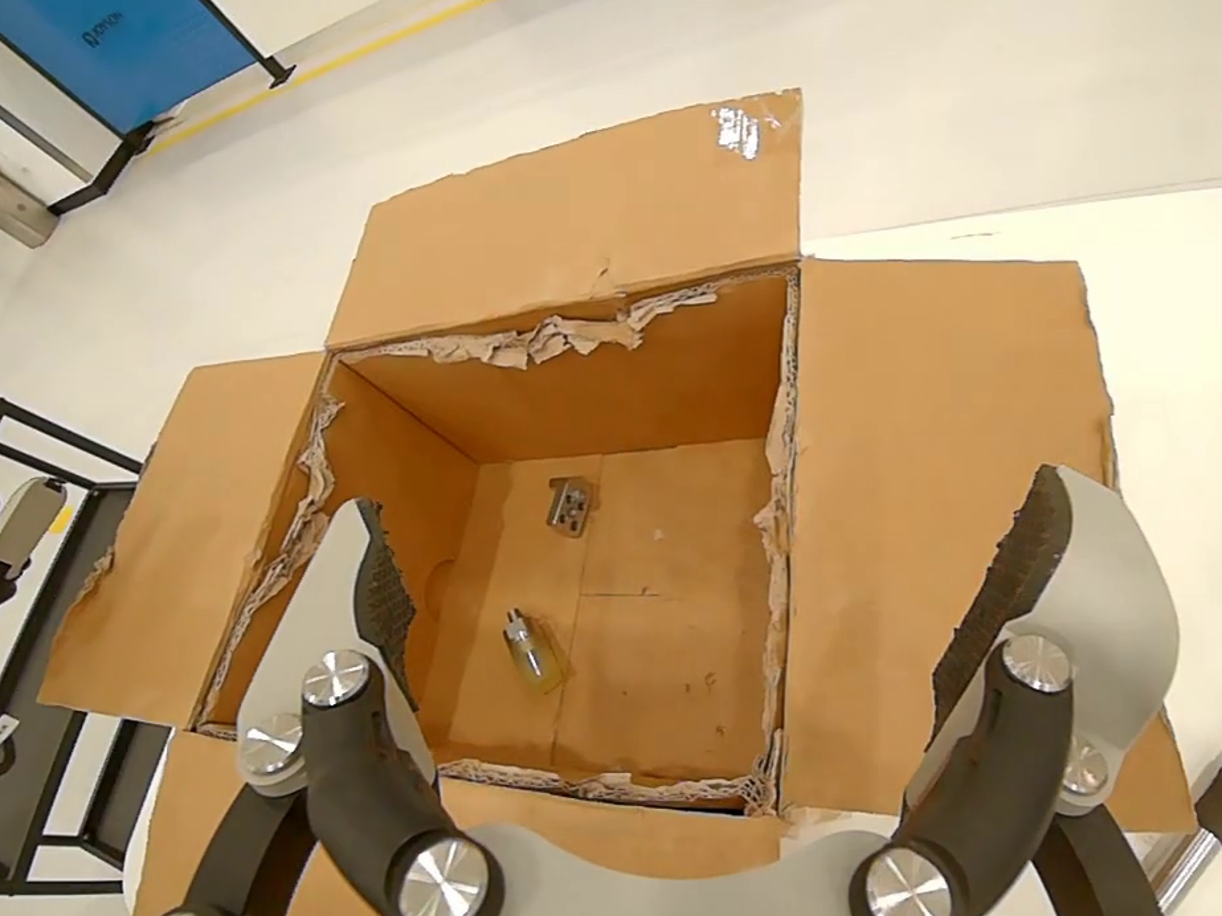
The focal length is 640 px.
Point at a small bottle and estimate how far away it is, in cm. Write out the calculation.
Pixel: (532, 657)
Endpoints: (514, 609), (554, 690)
Size in pixels = √((554 - 514)² + (690 - 609)²) = 90 px
Real size ≈ 5.9 cm
Depth = focal length × real size / size in pixels = 640 × 5.9 / 90 = 42.0 cm
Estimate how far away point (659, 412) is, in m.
0.418
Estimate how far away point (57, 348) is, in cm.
260.8
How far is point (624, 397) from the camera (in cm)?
40.7
